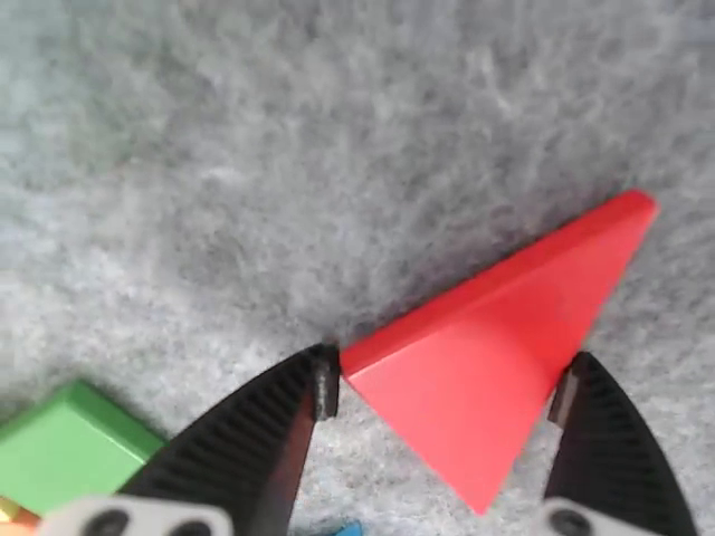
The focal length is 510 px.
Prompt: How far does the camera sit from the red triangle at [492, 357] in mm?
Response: 105

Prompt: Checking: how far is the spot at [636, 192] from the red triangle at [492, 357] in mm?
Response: 41

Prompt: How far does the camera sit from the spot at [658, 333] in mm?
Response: 115

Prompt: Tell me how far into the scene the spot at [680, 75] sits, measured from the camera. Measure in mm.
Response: 83

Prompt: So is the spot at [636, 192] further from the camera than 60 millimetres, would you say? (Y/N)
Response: Y

